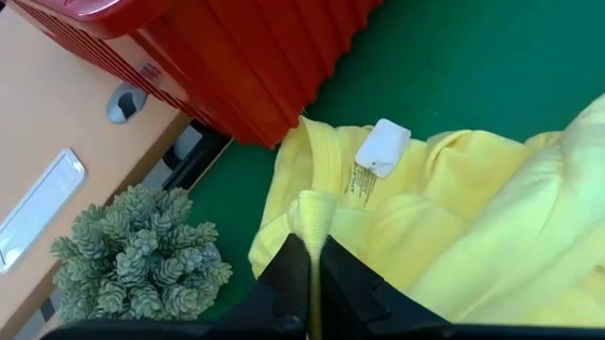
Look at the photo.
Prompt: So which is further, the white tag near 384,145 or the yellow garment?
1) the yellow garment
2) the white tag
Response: 2

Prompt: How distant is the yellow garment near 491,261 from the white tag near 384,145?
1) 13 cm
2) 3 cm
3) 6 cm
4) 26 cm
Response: 1

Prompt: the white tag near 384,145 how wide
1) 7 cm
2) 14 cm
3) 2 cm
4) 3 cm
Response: 4

